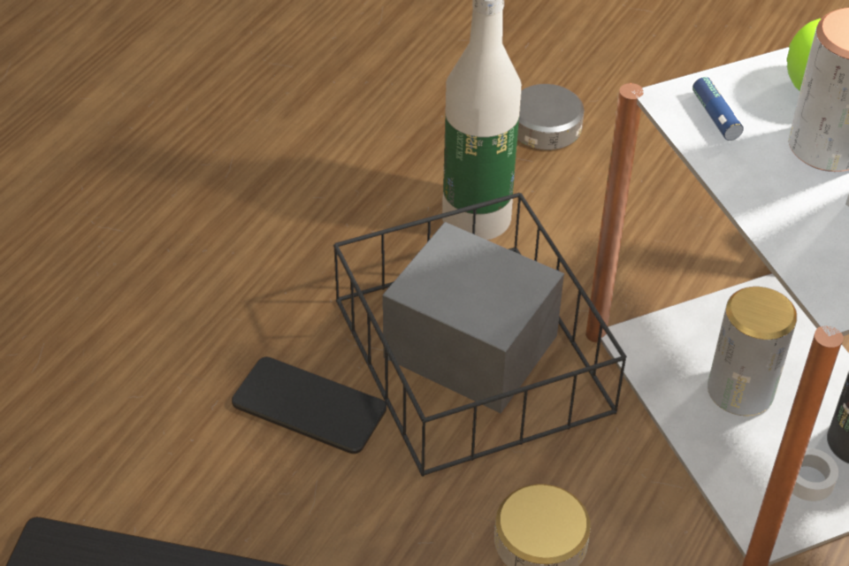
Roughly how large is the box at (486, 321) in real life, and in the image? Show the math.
True span ≈ 17.1 cm
Opposite edges: (396, 279), (546, 350)
Apparent span = √((546 − 396)² + (350 − 279)²) = 166 px
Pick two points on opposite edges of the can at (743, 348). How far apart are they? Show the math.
True span ≈ 6.4 cm
Opposite edges: (717, 342), (785, 359)
Apparent span = √((785 − 717)² + (359 − 342)²) = 70 px
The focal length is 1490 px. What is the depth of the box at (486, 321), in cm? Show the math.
Depth = focal length × true span / apparent span = 1490 × 17.1 / 166 = 153.5 cm
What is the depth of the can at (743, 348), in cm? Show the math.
Depth = focal length × true span / apparent span = 1490 × 6.4 / 70 = 136.2 cm
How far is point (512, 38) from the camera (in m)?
1.861
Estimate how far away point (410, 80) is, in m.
1.804
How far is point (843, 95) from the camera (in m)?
1.163
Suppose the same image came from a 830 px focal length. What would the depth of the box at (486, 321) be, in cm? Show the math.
Depth = focal length × true span / apparent span = 830 × 17.1 / 166 = 85.5 cm
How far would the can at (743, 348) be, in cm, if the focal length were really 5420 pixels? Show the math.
Depth = focal length × true span / apparent span = 5420 × 6.4 / 70 = 495.5 cm
